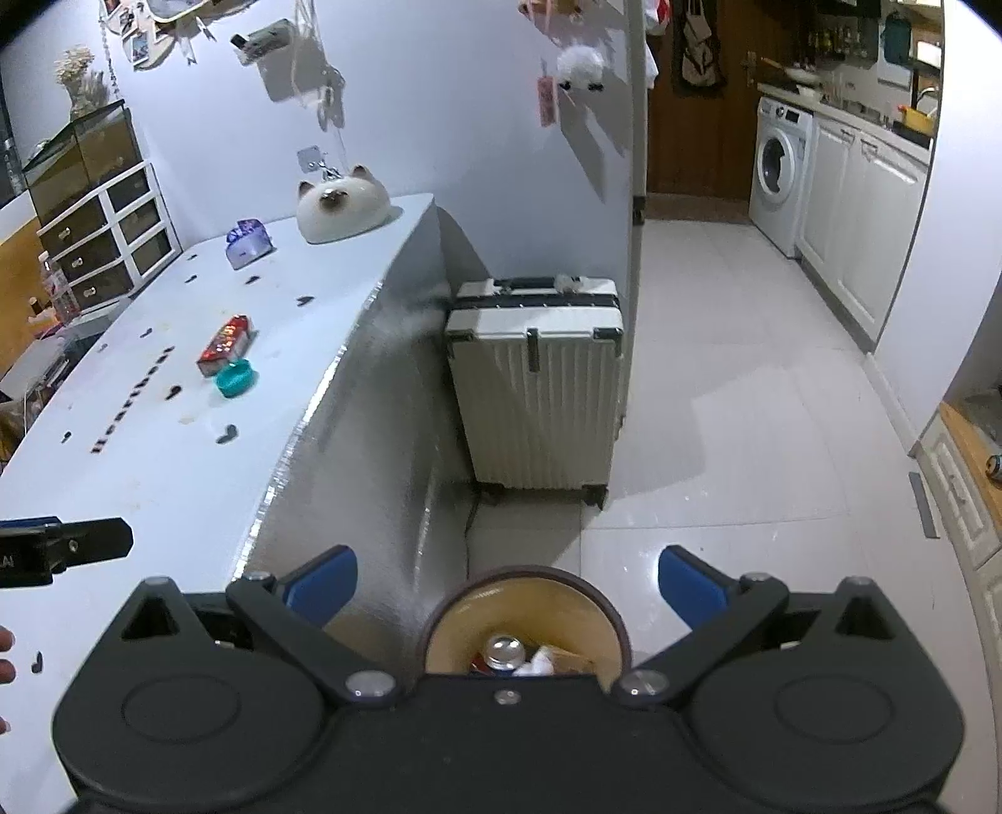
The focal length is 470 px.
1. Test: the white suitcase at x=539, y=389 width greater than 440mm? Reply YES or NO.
NO
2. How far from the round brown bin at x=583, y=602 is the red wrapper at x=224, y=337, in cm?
56.9cm
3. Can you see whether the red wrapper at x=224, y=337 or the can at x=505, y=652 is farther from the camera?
the can
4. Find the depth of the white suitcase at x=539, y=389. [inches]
36.8in
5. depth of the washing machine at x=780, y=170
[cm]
186.2cm
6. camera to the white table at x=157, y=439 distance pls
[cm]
43.6cm
